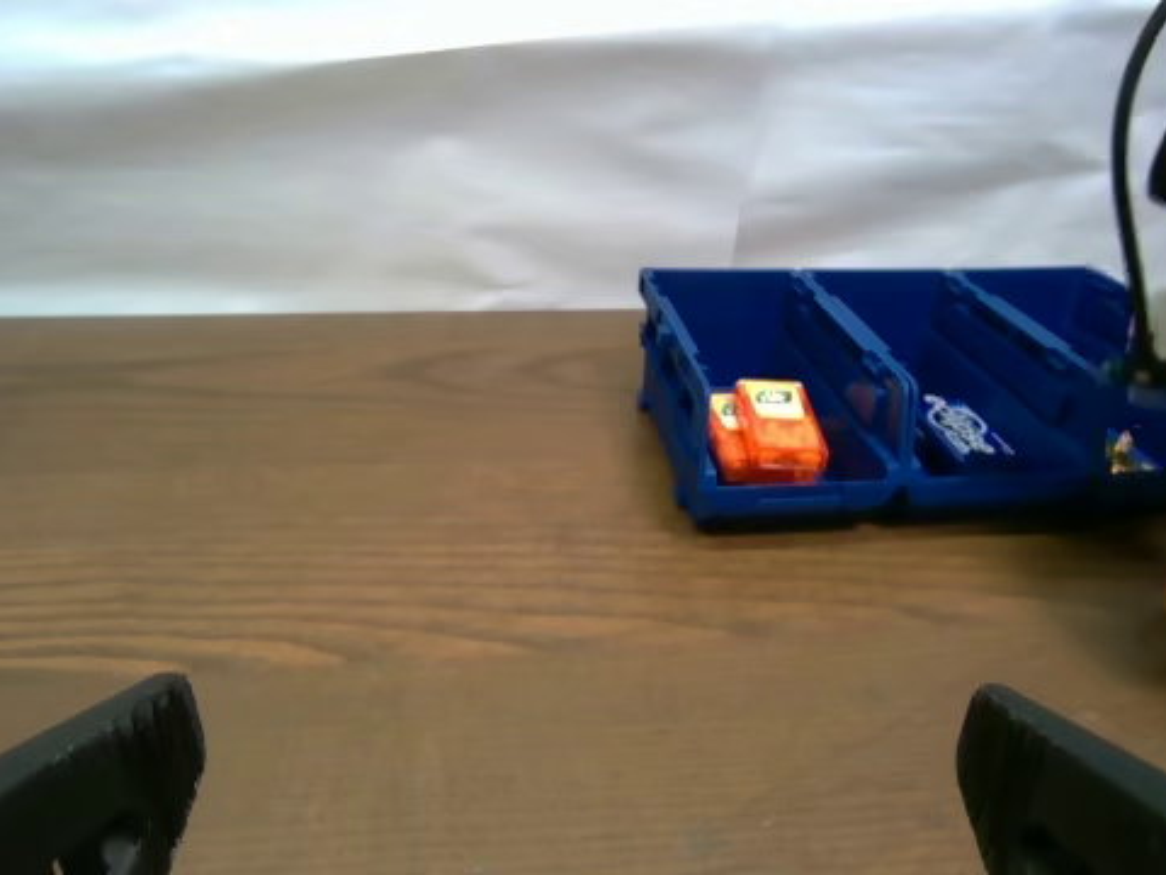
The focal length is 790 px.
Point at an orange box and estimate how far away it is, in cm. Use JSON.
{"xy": [783, 436], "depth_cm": 38.6}
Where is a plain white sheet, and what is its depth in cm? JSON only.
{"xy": [86, 156], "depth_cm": 52.7}
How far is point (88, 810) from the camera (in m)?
0.080
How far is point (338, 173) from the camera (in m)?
0.542
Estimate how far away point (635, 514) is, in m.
0.404
